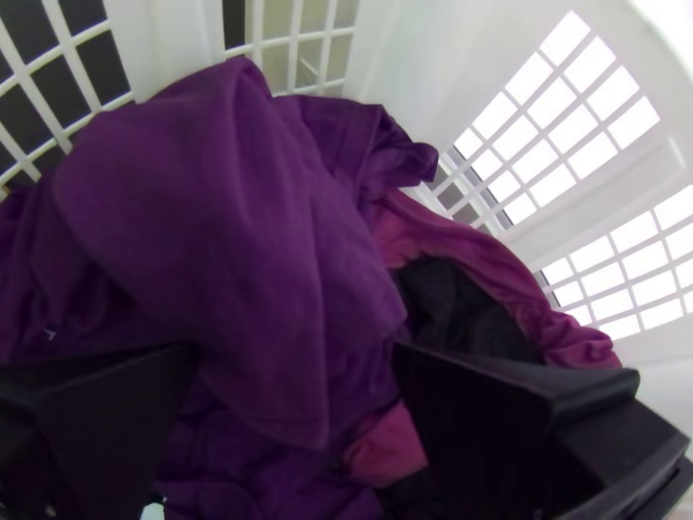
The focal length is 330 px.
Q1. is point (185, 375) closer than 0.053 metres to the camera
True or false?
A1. false

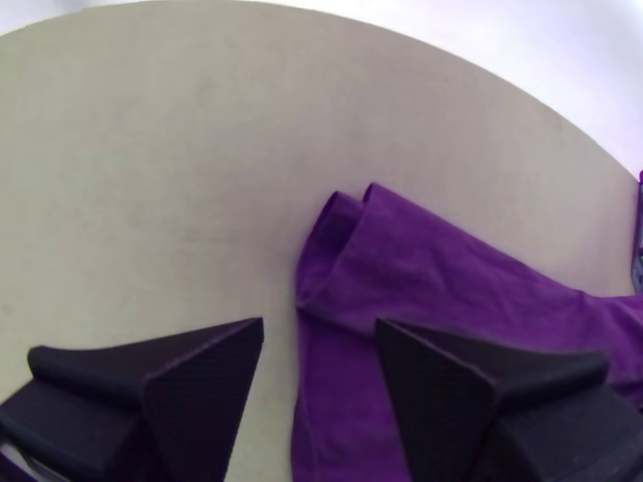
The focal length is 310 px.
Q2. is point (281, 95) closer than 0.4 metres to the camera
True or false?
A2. true

